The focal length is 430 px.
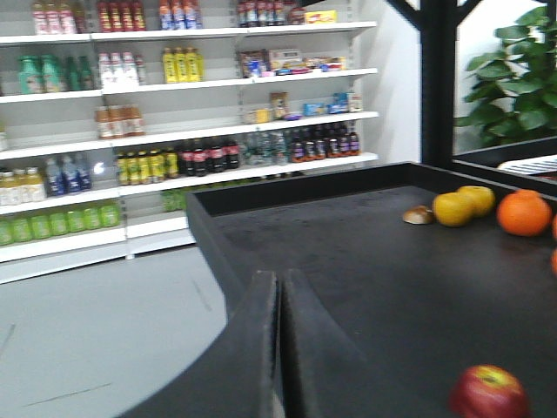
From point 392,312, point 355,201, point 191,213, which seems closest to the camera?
point 392,312

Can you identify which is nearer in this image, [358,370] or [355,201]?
[358,370]

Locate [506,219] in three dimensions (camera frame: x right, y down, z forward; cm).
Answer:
(48.6, 5.2, 91.1)

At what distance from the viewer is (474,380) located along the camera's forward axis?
1.332 ft

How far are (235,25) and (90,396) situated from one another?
7.574 ft

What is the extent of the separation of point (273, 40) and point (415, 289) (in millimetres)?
2552

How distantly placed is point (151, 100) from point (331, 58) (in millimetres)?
1236

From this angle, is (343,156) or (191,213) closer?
(191,213)

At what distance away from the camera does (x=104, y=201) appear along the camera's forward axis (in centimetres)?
273.0

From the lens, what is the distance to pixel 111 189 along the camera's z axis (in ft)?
8.670

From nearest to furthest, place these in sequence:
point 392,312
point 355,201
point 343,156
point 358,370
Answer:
point 358,370 → point 392,312 → point 355,201 → point 343,156

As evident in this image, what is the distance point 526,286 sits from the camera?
2.361 feet

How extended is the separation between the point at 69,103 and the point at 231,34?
3.530 feet

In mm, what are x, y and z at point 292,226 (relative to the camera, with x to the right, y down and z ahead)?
(41, 77, 1045)

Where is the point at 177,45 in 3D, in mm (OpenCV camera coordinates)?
(-620, -949, 2745)

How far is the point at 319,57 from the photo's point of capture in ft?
10.188

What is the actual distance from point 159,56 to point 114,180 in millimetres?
854

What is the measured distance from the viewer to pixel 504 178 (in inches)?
45.32

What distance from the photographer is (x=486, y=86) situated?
8.634ft

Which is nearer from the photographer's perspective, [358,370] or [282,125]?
[358,370]

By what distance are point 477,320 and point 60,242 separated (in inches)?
96.99

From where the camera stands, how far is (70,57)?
2553 millimetres

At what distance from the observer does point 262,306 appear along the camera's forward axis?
95 mm
